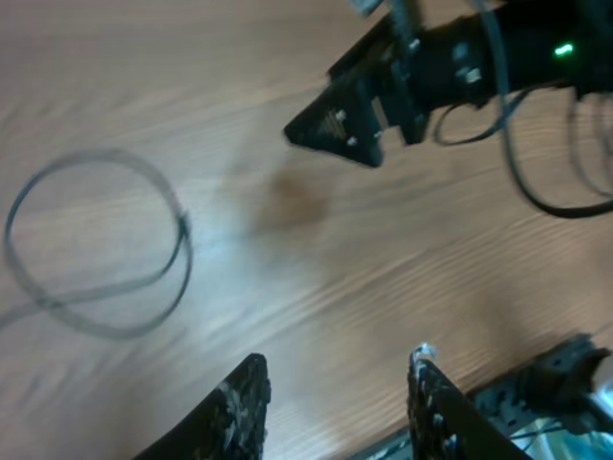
When you look at this picture and think about how far things are from the camera, which would you say is nearer, the spot at (590, 115) or the spot at (35, 244)?
The spot at (35, 244).
Between the spot at (316, 65) and the spot at (348, 354), how far is it?
0.400 m.
Using depth, how far is the spot at (35, 244) from the spot at (590, 115)?
0.904 m.
What distance separates the spot at (502, 148) from the camera?
0.661 m.
Give me the range from the camera to the spot at (316, 65).
0.594 m.
How far back from the lens is the spot at (7, 276)?
0.442 m.
